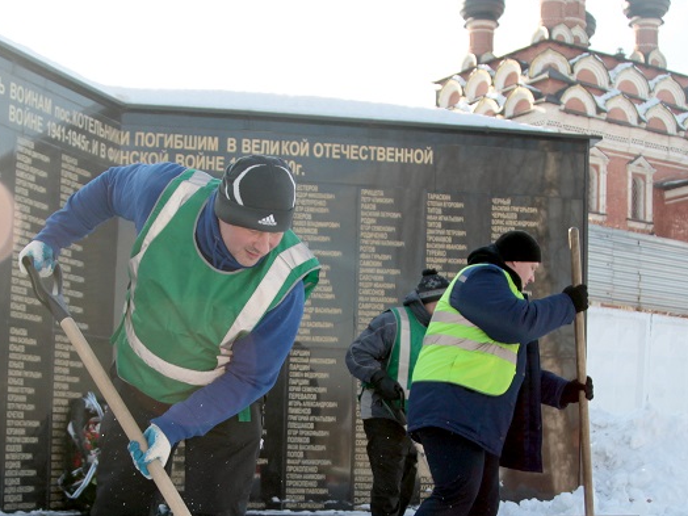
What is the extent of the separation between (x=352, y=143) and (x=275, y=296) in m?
5.50

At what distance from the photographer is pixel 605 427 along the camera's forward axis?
980 cm

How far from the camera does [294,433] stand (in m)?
8.52

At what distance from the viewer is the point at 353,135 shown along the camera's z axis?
905 centimetres

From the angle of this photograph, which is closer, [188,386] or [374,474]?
[188,386]

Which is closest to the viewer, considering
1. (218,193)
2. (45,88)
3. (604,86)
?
(218,193)

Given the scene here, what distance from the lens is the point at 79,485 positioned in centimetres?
771

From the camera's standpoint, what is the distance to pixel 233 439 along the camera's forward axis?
3730mm

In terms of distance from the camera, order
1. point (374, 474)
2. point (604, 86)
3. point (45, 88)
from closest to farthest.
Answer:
point (374, 474)
point (45, 88)
point (604, 86)

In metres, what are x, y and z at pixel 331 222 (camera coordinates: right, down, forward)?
(-0.10, -0.26, 8.88)

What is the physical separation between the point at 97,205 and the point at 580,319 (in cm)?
322

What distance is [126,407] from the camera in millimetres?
3733

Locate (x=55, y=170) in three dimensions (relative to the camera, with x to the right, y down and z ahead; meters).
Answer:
(-1.93, -0.59, 7.82)

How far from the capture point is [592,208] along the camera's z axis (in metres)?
42.5

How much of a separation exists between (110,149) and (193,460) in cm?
512

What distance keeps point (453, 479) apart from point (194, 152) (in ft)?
14.6

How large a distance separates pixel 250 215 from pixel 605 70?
146ft

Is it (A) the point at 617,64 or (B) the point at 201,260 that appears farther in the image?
(A) the point at 617,64

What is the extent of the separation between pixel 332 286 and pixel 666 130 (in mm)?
40160

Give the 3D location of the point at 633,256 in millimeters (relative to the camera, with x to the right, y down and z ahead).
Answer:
(4906, -13, 20530)

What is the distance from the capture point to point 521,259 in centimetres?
515

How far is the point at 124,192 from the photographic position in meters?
3.90

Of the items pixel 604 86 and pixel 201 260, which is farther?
pixel 604 86
